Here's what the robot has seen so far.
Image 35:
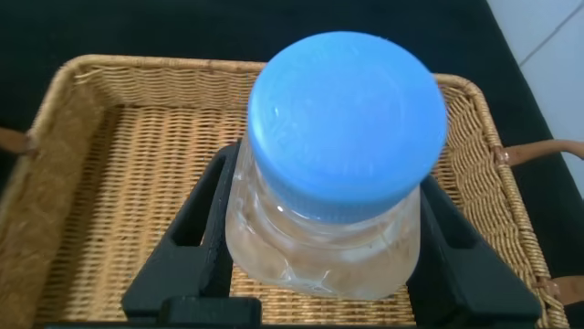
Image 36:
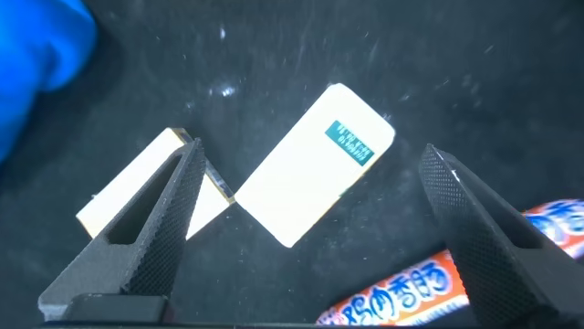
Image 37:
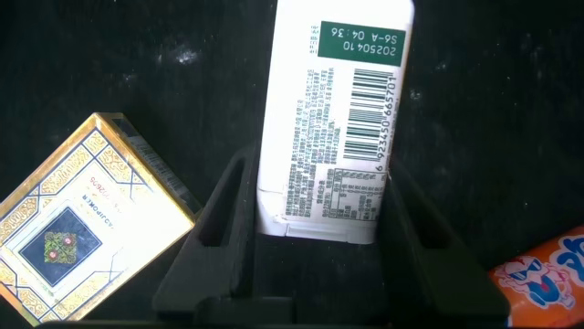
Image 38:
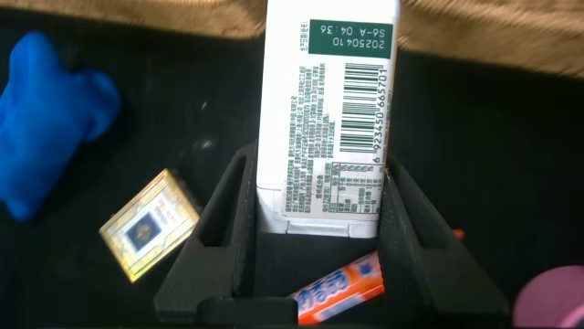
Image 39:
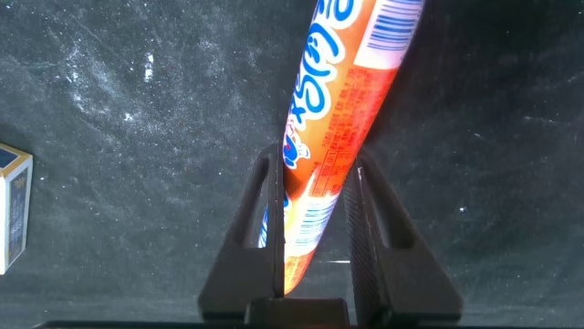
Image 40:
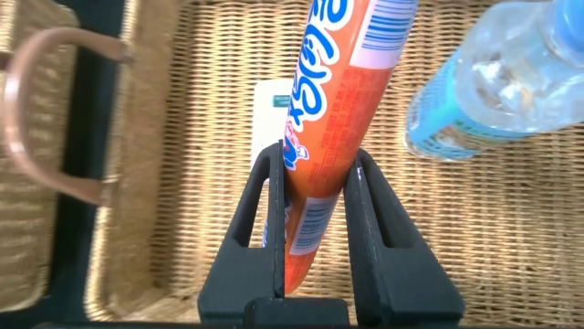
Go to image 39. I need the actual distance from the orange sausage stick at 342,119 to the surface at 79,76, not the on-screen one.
~10cm.
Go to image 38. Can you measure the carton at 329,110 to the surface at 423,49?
~15cm.
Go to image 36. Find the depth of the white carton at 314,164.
~15cm.
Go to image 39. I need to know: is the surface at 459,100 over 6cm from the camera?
Yes.
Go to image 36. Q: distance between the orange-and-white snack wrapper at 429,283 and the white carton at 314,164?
~9cm.
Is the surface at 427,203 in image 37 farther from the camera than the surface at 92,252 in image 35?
No.
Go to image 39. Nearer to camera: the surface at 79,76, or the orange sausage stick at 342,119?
The orange sausage stick at 342,119.
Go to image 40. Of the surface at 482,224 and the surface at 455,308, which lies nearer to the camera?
The surface at 455,308.
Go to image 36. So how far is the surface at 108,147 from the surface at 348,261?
~18cm.
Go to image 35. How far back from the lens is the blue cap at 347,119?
~7cm.
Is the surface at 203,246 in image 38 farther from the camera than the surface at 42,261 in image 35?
No.
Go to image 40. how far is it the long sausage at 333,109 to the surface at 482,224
~23cm.
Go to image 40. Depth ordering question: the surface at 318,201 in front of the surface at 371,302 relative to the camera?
No.
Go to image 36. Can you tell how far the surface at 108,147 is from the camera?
~21cm.
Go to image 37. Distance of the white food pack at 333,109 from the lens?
~10cm.
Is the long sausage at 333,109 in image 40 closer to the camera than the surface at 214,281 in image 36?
Yes.
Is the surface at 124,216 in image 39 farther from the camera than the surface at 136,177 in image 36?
No.
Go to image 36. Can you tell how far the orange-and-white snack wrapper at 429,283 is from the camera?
~16cm.
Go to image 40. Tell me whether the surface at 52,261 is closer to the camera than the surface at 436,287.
No.
